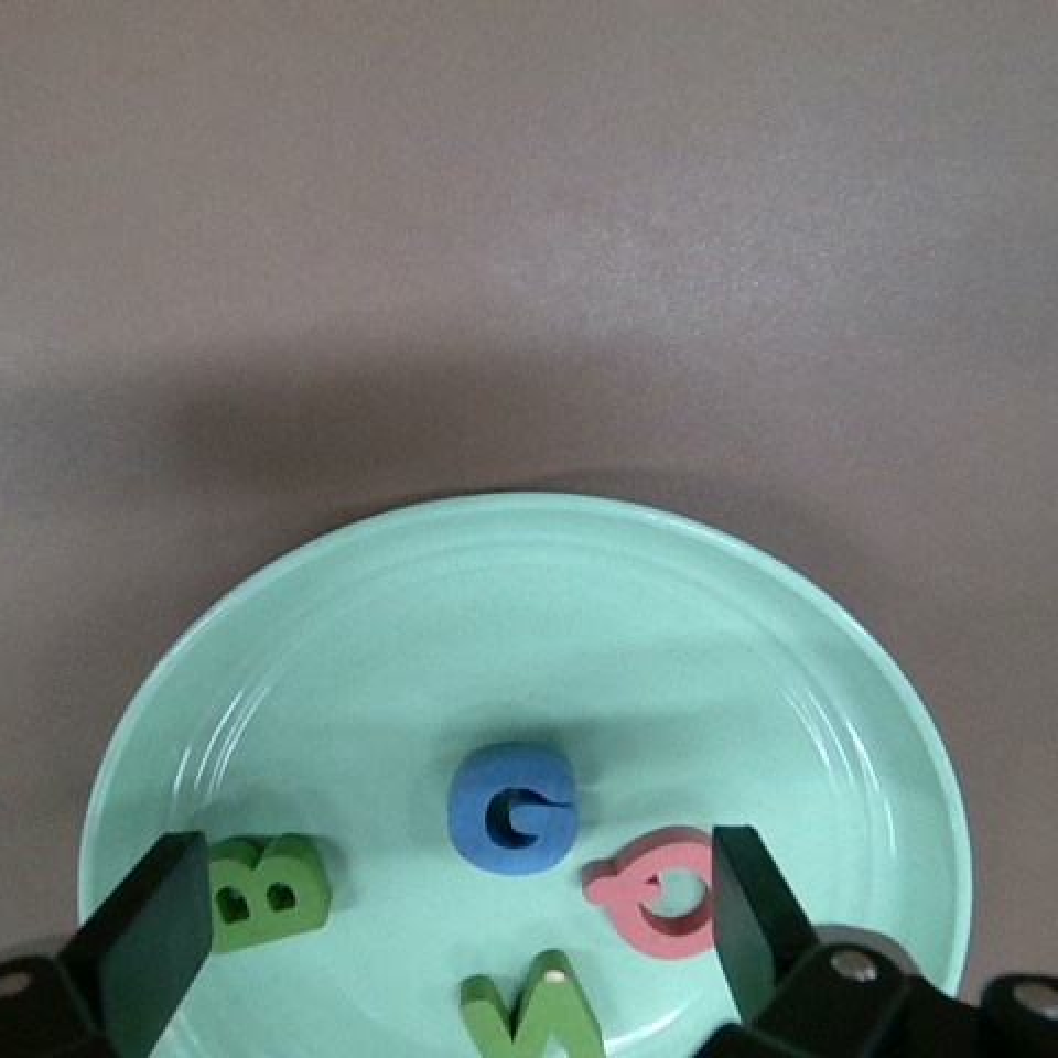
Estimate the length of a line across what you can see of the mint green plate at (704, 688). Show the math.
True size ≈ 18.2 cm
Edge pixels: (100, 775), (953, 775)
Size in the image = 953 - 100 = 853 px
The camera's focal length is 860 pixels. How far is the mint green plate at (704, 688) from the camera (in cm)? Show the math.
Distance from the camera = focal length * true size / size in the image = 860 * 18.2 / 853 = 18.3 cm
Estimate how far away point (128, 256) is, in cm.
18.5
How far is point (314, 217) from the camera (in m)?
0.183
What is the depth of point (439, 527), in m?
0.177
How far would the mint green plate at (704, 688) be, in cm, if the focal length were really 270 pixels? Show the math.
Distance from the camera = focal length * true size / size in the image = 270 * 18.2 / 853 = 5.8 cm
